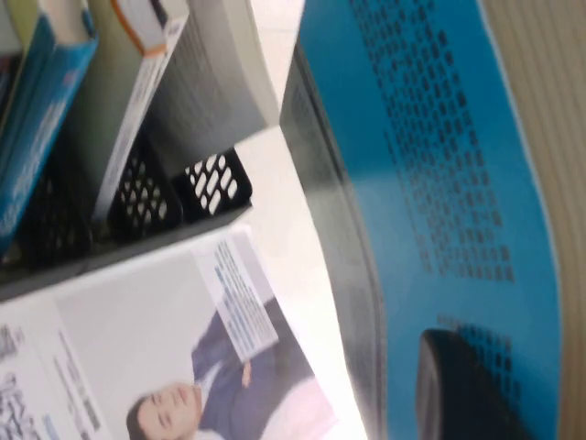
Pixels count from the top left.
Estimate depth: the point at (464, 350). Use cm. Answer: Around 9.8 cm.
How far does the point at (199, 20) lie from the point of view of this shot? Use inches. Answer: Roughly 15.0 in.
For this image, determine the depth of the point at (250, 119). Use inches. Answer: It's 15.6 in away.
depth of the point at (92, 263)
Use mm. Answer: Estimated at 436 mm.
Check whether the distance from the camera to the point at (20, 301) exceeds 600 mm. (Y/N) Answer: N
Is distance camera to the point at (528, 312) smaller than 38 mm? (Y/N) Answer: N
